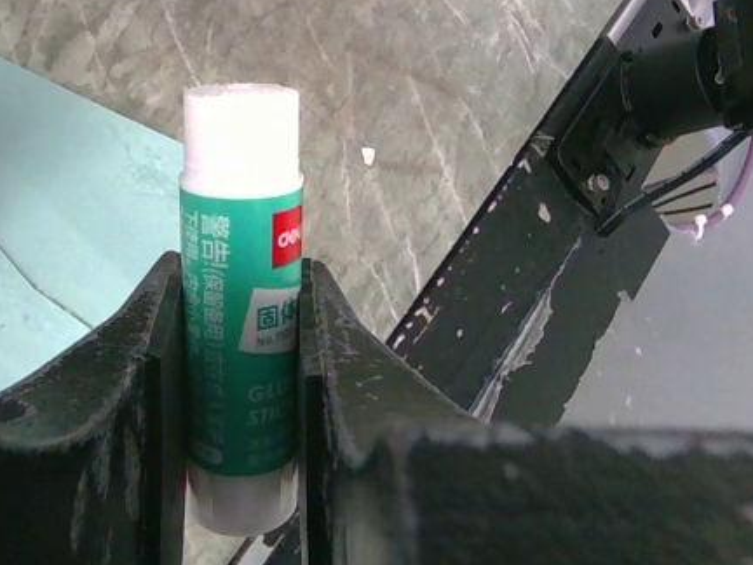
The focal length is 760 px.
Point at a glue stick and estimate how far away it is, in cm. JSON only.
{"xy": [241, 117], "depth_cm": 10.9}
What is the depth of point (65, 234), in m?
0.315
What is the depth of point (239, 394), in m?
0.116
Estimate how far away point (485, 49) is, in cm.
46.2
